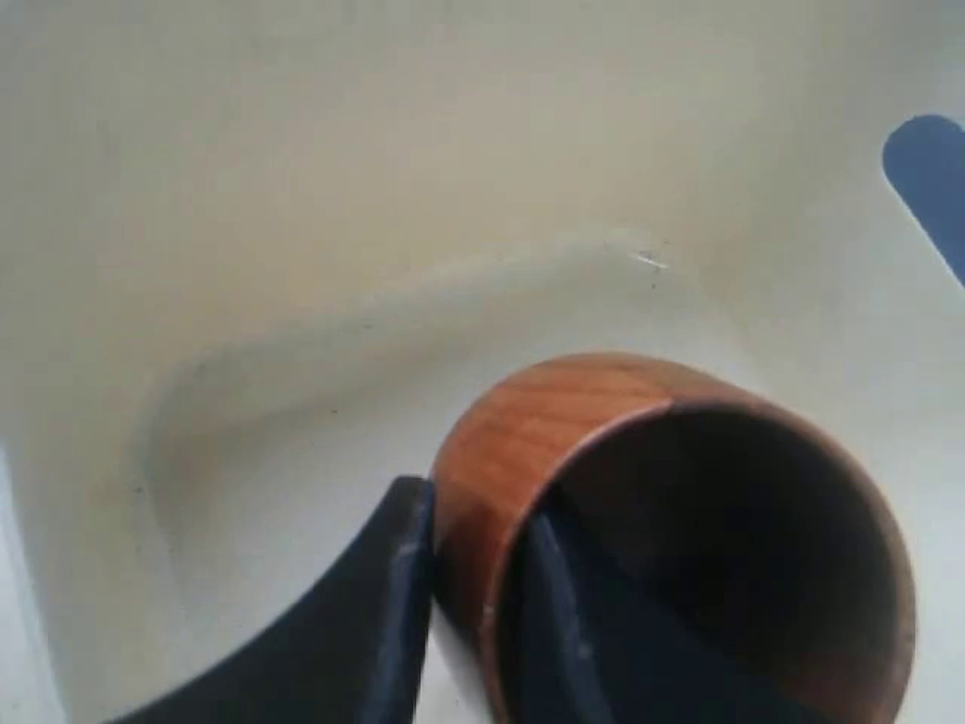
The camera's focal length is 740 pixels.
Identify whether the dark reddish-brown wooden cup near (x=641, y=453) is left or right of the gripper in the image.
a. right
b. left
a
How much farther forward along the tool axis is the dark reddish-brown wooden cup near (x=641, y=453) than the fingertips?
1.3 cm
